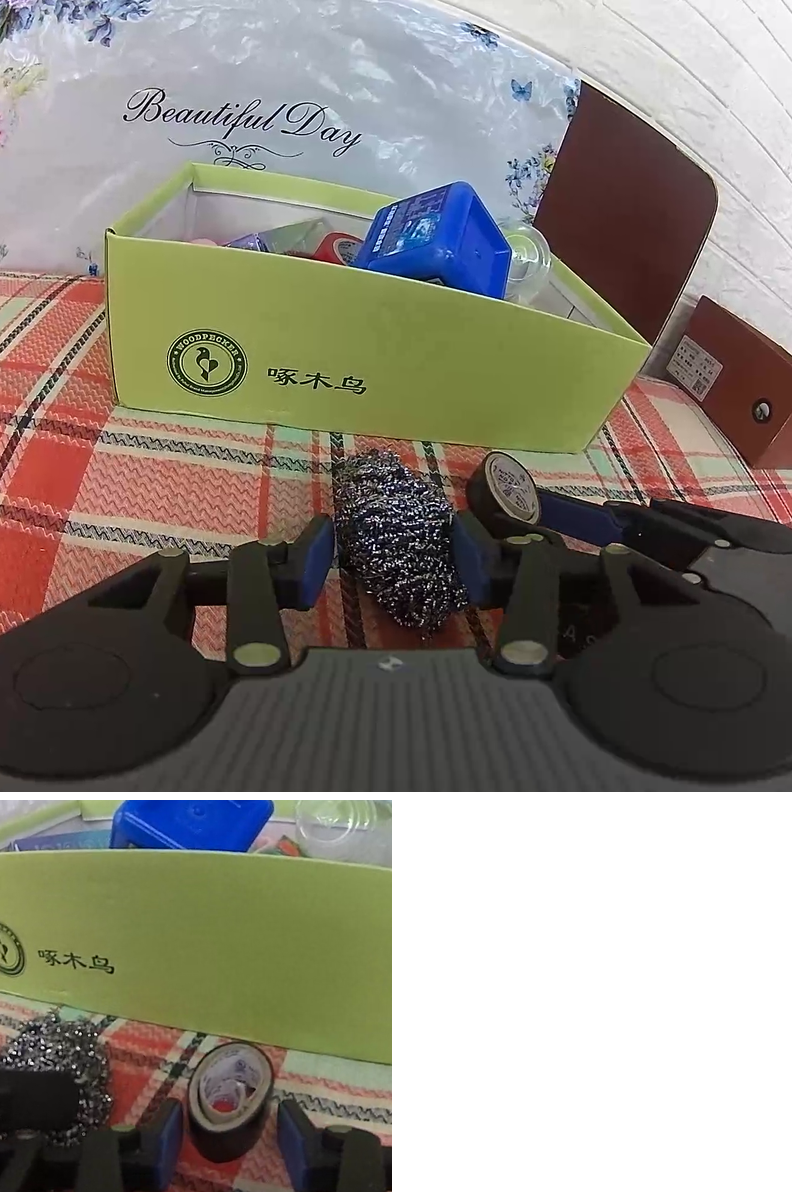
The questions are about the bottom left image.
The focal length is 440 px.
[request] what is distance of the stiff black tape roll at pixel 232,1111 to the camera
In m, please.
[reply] 0.141 m
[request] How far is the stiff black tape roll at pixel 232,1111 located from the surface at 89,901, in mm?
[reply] 109 mm
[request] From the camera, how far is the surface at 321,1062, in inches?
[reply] 7.4 in
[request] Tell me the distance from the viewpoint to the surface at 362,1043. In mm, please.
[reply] 181 mm
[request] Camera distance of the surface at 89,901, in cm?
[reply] 19.0 cm
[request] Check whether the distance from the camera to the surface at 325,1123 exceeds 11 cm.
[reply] Yep
